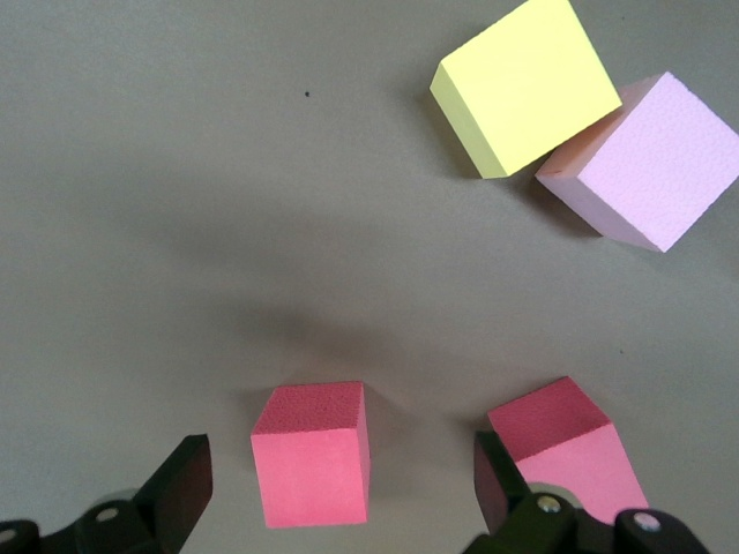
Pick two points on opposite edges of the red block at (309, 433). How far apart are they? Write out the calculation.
Actual span ≈ 8.3 cm
Opposite edges: (306, 384), (315, 526)
Span in the image = √((315 - 306)² + (526 - 384)²) = 142 px
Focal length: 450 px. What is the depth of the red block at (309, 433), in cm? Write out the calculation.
Distance from the camera = focal length · actual span / span in the image = 450 · 8.3 / 142 = 26.3 cm
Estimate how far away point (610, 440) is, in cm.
23.7
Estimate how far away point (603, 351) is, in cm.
28.9
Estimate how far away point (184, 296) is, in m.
0.29
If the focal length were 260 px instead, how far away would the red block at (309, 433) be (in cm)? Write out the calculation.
Distance from the camera = focal length · actual span / span in the image = 260 · 8.3 / 142 = 15.2 cm
